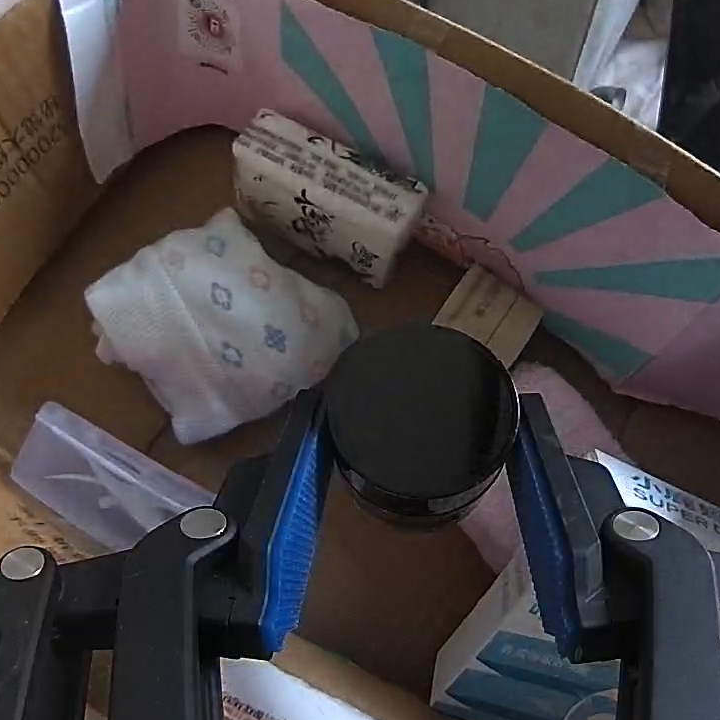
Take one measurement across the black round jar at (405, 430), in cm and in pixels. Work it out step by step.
Physical size ≈ 3.6 cm
Endpoints: (333, 453), (516, 395)
Apparent size = √((516 − 333)² + (453 − 395)²) = 192 px
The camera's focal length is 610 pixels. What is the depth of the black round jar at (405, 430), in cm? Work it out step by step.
Distance from the camera = focal length × physical size / apparent size = 610 × 3.6 / 192 = 11.4 cm
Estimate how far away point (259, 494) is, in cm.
8.8
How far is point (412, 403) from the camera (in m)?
0.113
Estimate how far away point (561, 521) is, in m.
0.083
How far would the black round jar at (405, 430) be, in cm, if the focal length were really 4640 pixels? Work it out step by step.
Distance from the camera = focal length × physical size / apparent size = 4640 × 3.6 / 192 = 87.0 cm
